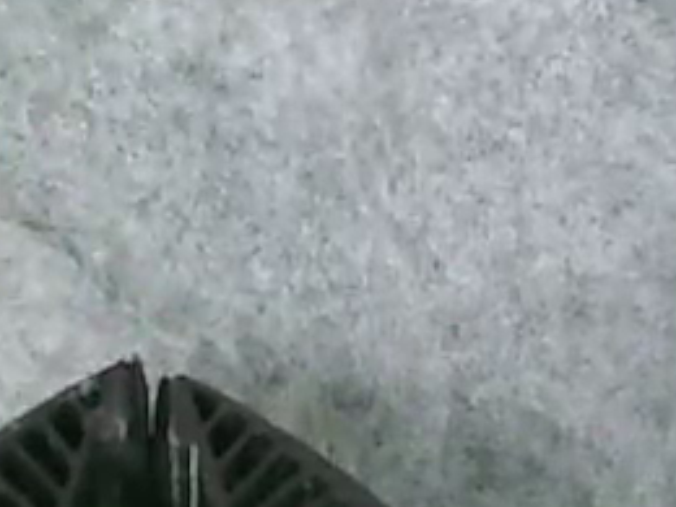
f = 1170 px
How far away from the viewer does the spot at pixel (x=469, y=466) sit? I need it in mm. about 154 mm
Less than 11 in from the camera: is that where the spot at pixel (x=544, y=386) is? yes
